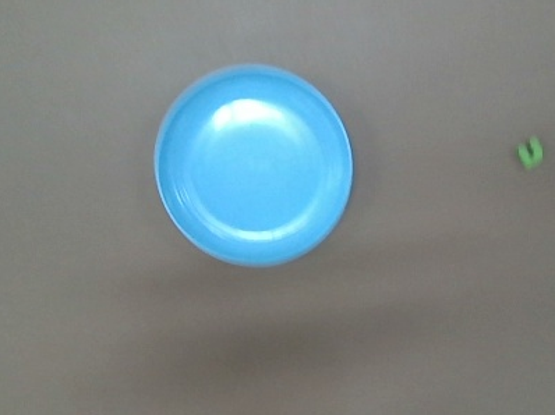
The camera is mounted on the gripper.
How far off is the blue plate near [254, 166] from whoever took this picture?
About 56.2 centimetres.
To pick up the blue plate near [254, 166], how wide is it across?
About 20.0 centimetres, judging by the image.
